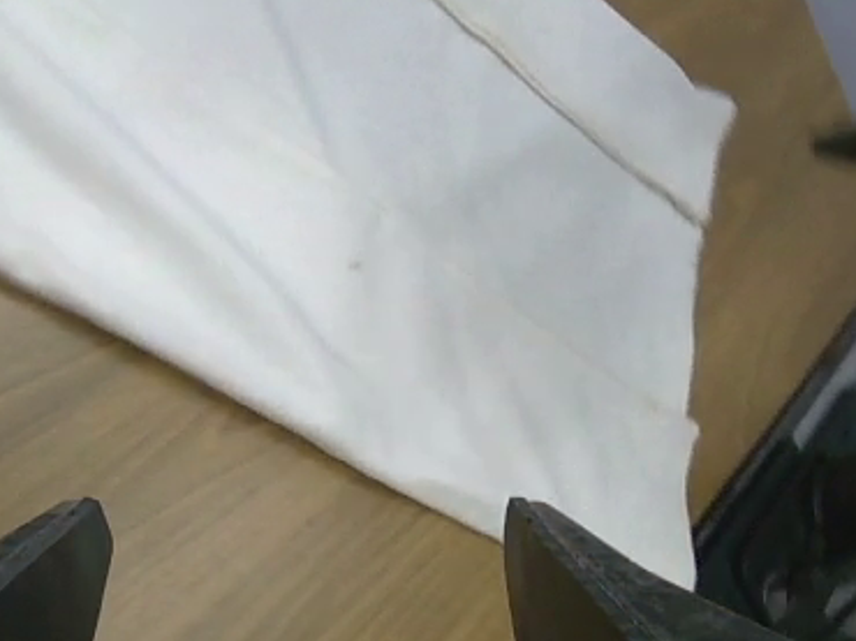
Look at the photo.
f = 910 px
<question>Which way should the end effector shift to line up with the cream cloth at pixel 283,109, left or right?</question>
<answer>left</answer>
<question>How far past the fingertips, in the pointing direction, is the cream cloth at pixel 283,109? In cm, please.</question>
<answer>22.7 cm</answer>
